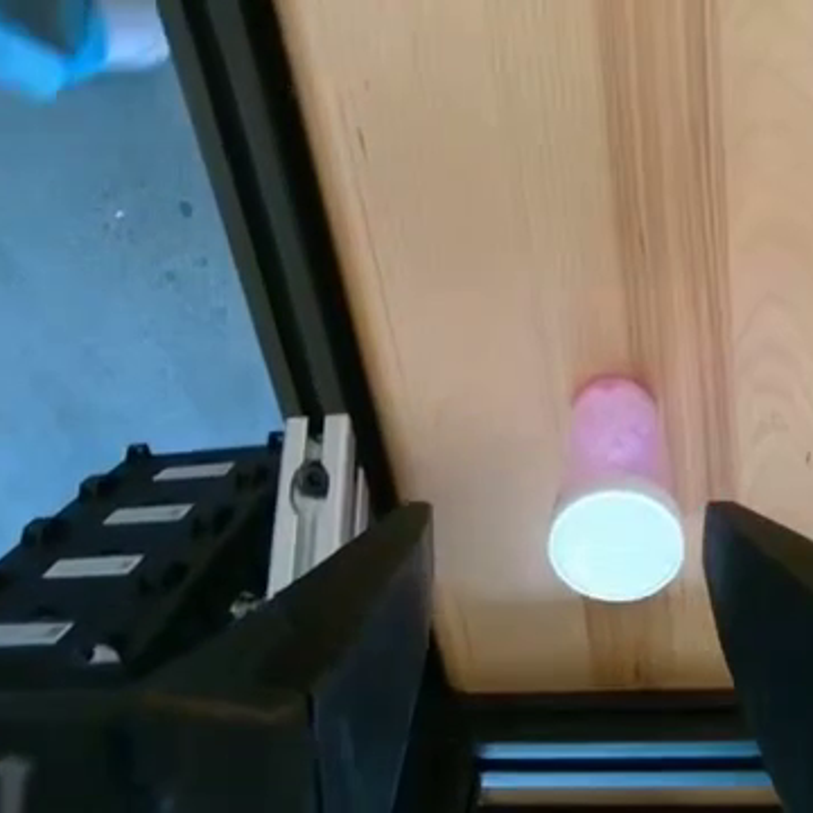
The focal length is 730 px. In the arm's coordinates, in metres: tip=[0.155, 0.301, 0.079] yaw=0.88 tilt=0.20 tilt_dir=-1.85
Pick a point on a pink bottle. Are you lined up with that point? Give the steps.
Pink bottle: pixel (617, 488)
Going straight down, the gripper lands at: (620, 323)
Gap right in the picture: about 0.004 m
Gap up in the picture: about -0.012 m
Picture right, in the arm's axes = (cos(yaw), sin(yaw)) = (cos(0.88), sin(0.88)) = (0.637, 0.771)
Picture up, in the arm's axes = (-sin(yaw), cos(yaw)) = (-0.771, 0.637)
Move = gap right * picture right + gap up * picture up = 0.004 * (0.637, 0.771) + (-0.012) * (-0.771, 0.637) = (0.012, -0.005) m
Goal = tip + move = (0.155, 0.301) + (0.012, -0.005) = (0.167, 0.296) m
Length of the move = sqrt(0.012^2 + (-0.005)^2) = 0.013 m
Lined up (within 0.02 m)? 0.013 < 0.02, so yes
